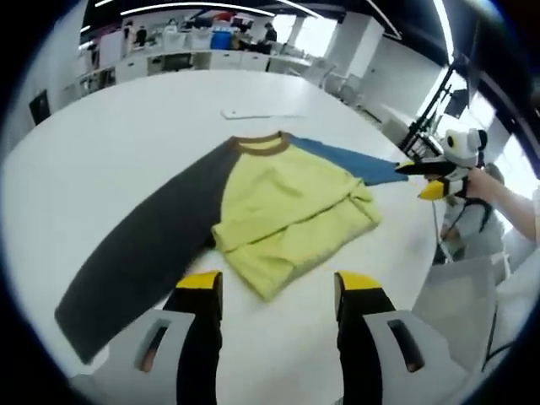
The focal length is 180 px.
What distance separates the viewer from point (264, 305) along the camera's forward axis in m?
0.18

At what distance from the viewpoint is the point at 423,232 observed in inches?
13.74

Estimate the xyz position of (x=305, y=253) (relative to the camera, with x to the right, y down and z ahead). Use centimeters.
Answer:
(3.4, 6.7, 20.6)

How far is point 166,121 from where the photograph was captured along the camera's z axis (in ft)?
1.13

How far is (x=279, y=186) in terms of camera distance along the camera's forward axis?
29.2cm

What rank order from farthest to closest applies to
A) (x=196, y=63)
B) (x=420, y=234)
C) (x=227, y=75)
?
(x=196, y=63) → (x=227, y=75) → (x=420, y=234)

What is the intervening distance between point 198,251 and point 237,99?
488 mm

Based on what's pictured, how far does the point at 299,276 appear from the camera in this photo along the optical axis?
210mm

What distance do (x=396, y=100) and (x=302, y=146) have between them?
15.799ft

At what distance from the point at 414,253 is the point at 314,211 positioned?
264 mm

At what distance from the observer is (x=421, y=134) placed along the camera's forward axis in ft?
2.17

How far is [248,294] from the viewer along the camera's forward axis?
0.18 m

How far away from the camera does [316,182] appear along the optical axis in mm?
325

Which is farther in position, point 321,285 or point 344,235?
point 344,235

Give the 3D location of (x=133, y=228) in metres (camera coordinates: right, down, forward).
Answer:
(-0.190, 0.040, 0.177)

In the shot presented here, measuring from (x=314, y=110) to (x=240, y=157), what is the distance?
1.460ft

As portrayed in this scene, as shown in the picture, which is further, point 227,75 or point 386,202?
point 227,75

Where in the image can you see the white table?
(126, 143)
